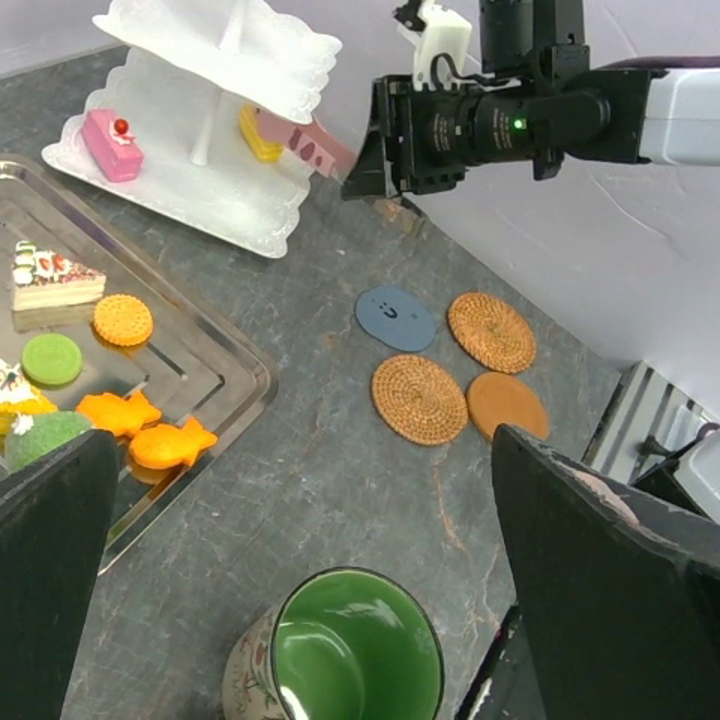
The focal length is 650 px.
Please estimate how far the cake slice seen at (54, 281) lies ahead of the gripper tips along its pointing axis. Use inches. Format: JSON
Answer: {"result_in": 11.6}
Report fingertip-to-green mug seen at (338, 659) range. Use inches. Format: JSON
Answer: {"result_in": 13.5}
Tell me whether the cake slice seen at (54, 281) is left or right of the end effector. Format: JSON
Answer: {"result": "left"}
